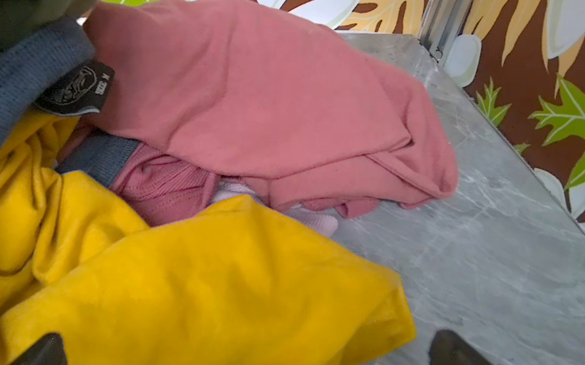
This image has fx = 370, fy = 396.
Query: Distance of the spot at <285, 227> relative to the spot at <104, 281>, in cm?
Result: 8.6 centimeters
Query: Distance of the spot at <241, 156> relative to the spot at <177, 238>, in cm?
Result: 7.3 centimeters
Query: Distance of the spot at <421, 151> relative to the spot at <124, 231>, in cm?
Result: 18.7 centimeters
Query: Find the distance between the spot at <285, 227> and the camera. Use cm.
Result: 18.6 centimeters
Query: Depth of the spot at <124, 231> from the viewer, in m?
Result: 0.160 meters
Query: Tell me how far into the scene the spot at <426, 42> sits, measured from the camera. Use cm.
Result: 50.4 centimeters
